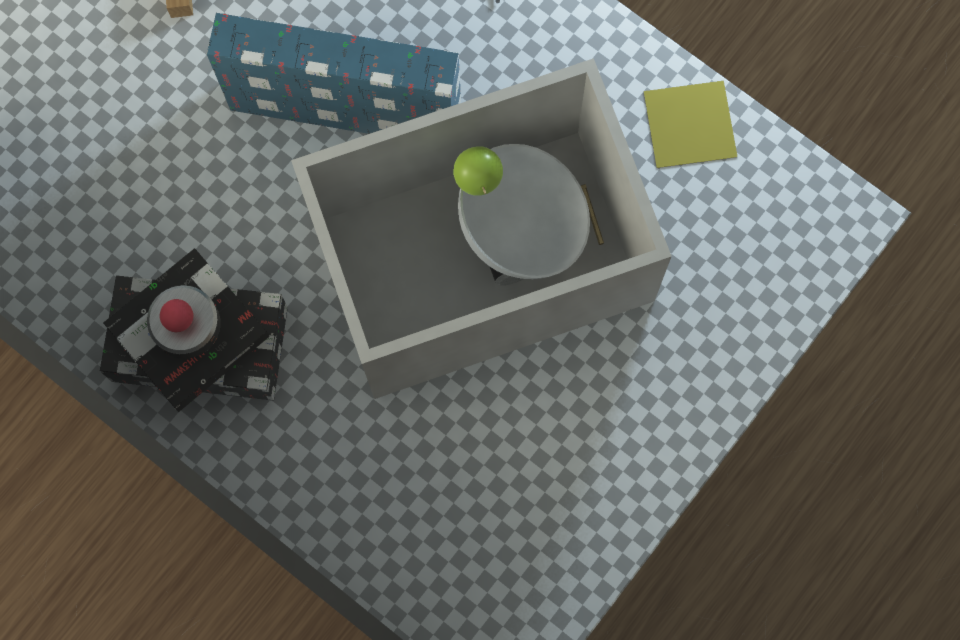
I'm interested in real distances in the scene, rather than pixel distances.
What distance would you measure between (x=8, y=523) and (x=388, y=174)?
1032mm

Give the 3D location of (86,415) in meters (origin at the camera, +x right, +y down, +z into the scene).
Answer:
(-0.643, 0.156, 2.838)

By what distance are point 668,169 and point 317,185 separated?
1.544ft

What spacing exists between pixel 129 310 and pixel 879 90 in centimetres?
143.4

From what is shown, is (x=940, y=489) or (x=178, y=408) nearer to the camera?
(x=178, y=408)

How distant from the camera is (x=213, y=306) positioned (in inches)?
82.54

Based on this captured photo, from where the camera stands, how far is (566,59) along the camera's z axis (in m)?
2.307

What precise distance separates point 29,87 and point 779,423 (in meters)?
1.295

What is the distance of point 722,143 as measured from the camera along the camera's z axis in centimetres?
227.7

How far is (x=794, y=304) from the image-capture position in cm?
222.9

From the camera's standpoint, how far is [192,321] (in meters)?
2.090

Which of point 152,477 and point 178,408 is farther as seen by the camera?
point 152,477

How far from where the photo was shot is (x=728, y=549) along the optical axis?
278.1 cm

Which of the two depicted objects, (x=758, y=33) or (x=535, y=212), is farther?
(x=758, y=33)

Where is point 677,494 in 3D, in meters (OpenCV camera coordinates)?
(0.247, 0.218, 2.174)

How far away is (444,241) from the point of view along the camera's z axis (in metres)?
2.248

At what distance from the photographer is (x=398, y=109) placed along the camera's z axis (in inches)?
85.48

